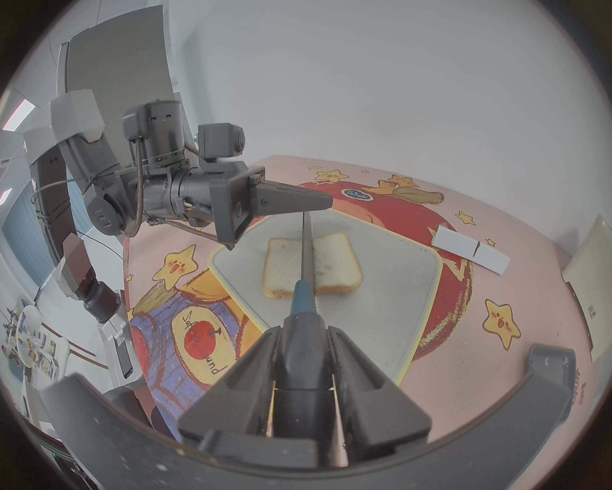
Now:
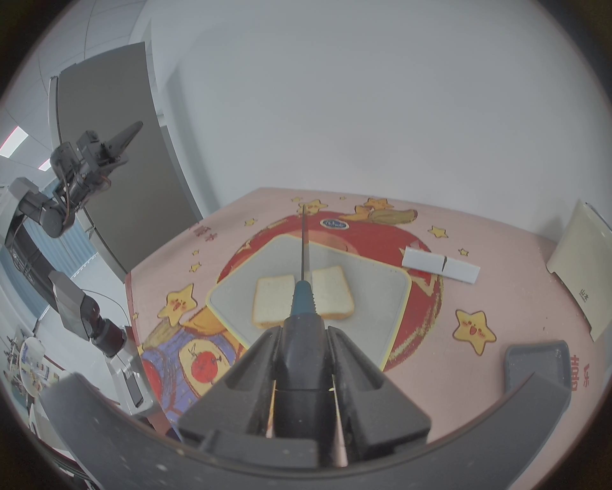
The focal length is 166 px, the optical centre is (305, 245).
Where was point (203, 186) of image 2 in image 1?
hidden
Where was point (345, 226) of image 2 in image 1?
[369, 198]
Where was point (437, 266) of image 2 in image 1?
[469, 250]
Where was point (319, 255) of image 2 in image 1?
[341, 223]
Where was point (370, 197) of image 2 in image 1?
[394, 174]
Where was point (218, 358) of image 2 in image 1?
[217, 330]
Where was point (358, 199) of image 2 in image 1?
[382, 174]
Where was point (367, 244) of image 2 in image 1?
[394, 218]
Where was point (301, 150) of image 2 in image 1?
[324, 117]
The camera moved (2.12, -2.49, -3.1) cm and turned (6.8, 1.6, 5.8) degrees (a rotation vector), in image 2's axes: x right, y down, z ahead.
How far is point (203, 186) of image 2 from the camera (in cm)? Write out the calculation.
Same point in image 1: hidden, so can't triangulate
Estimated depth ≈ 95.6 cm
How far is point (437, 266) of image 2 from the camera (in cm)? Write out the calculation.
Same point in image 1: (469, 250)
Lens distortion: too large to triangulate
Estimated depth ≈ 19.7 cm
